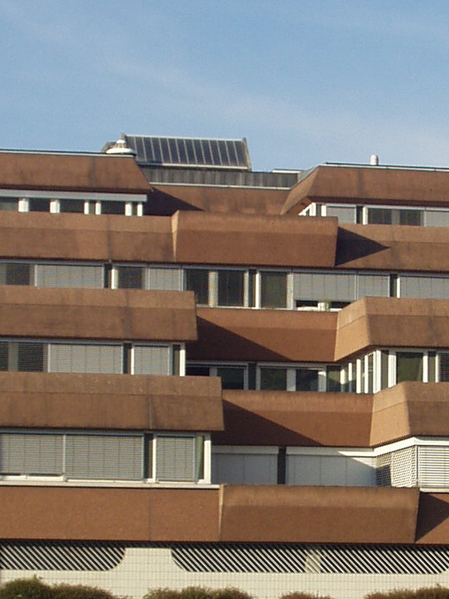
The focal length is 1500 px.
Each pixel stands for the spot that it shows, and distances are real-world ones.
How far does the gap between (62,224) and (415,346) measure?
44.4 ft

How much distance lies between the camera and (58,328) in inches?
1985

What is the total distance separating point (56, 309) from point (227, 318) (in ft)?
23.2

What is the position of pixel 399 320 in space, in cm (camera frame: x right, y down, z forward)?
(606, 71, 5168)

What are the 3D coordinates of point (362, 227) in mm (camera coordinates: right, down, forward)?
(5269, -2740, 57056)

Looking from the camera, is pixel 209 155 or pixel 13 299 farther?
pixel 209 155

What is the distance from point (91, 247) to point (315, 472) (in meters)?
11.5

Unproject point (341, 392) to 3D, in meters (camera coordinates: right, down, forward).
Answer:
(4.31, 3.41, 55.11)

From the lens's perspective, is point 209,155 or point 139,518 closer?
point 139,518

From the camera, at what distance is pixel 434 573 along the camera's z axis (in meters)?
48.5

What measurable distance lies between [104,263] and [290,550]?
1321 cm

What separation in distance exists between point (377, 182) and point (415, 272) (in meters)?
5.98

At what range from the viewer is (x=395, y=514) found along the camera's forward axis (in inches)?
1873

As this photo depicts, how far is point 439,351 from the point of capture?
52.2 m

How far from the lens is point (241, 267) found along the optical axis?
55897 millimetres

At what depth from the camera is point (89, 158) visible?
5959cm

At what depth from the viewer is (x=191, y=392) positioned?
158 ft

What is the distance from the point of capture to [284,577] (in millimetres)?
47911

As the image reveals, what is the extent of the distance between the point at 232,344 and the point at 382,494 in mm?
9679

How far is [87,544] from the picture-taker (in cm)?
4708
